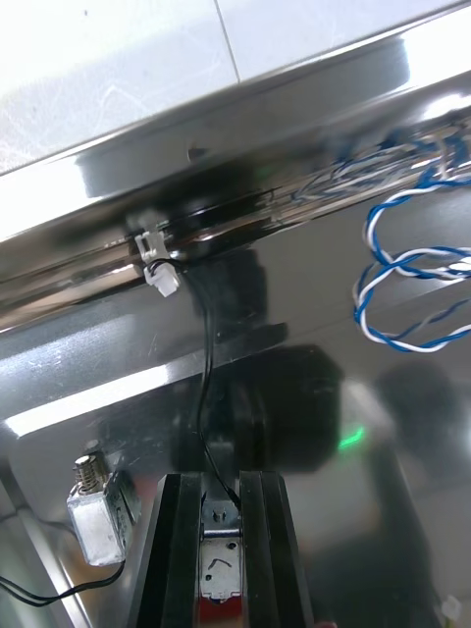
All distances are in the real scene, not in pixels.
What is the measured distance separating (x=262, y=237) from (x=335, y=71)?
0.141 ft

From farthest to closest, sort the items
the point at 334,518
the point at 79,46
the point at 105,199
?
the point at 334,518 > the point at 79,46 > the point at 105,199

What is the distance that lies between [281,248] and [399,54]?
4.9cm

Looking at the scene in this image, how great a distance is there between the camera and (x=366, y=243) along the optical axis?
10.4 cm

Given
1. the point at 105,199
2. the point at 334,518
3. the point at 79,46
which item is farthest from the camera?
the point at 334,518

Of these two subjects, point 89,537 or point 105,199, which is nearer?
point 105,199

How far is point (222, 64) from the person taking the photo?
0.098 metres

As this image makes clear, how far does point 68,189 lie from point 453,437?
12.3 centimetres

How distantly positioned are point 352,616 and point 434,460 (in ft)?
0.194

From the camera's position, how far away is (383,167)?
0.098m

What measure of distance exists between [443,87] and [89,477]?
12.6 centimetres

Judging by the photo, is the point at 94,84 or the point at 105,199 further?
the point at 94,84

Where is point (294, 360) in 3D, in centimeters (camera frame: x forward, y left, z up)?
(10.9, -1.9, -1.6)

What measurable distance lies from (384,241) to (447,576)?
0.109 m

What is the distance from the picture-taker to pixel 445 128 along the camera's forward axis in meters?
0.095

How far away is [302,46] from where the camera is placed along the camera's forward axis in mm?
98

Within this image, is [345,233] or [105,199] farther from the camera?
[345,233]

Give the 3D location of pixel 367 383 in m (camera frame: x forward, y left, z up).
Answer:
(0.111, -0.041, -0.023)

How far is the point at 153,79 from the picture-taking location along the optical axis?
98 mm

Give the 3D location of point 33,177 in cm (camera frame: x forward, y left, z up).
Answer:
(7.0, 3.5, 2.3)

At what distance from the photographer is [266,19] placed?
0.316 ft

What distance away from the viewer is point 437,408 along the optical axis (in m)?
0.112

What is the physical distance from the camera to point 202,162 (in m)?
0.071
